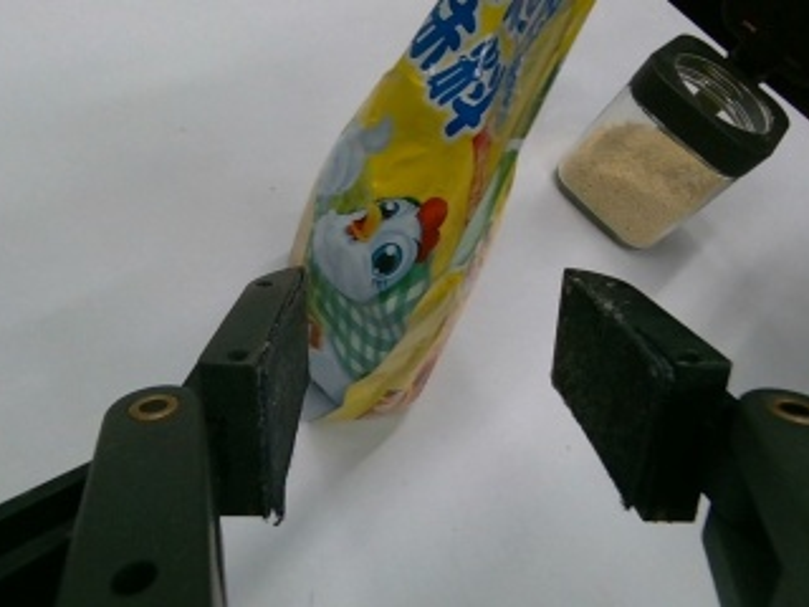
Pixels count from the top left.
Between the dark lid at pixel [671, 89] and the image centre, which has the smaller pixel x-coordinate, the centre or the object?
The centre
If the two vertical halves of the frame changed places, would the jar at pixel [688, 125] be found to the left of the centre line?
Yes
